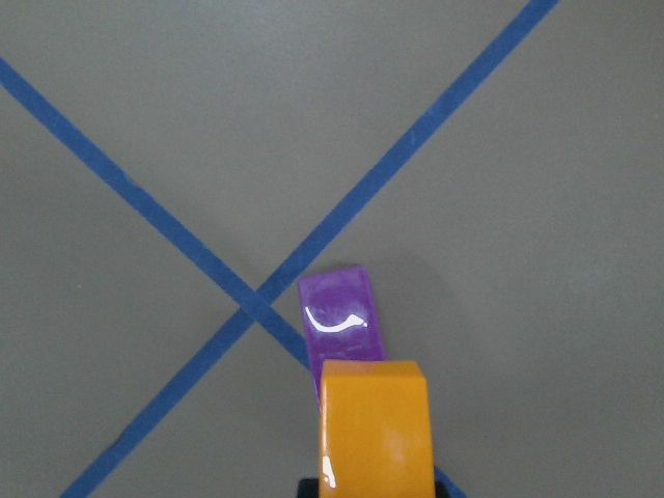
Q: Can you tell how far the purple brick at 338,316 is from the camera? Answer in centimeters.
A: About 20.1 cm.
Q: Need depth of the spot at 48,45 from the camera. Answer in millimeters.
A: About 228 mm.
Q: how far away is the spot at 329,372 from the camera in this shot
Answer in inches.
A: About 5.8 in.
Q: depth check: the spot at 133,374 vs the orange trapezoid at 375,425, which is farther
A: The spot at 133,374.
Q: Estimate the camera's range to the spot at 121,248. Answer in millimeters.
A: About 229 mm.
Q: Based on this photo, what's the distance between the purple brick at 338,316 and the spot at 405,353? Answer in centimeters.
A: About 4.5 cm.
